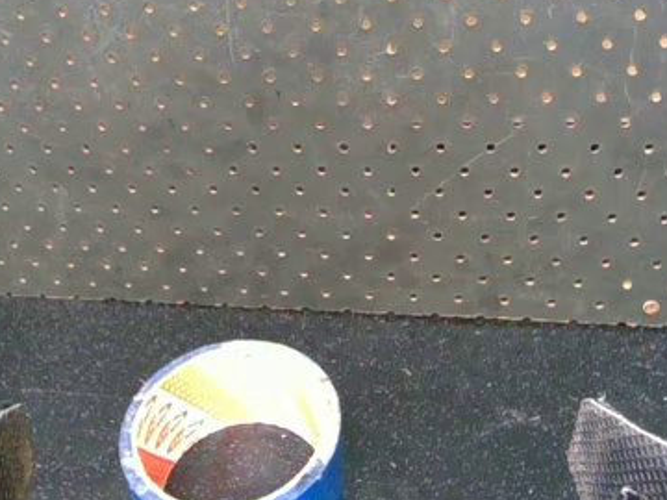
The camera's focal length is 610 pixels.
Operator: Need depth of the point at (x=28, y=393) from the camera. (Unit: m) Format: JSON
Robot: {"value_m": 0.327}
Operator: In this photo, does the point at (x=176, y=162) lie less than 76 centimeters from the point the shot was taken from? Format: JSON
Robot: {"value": true}
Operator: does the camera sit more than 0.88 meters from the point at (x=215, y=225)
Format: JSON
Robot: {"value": false}
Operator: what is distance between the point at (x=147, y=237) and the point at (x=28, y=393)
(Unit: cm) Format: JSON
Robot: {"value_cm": 11.0}
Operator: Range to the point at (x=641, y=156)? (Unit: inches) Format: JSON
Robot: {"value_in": 12.5}
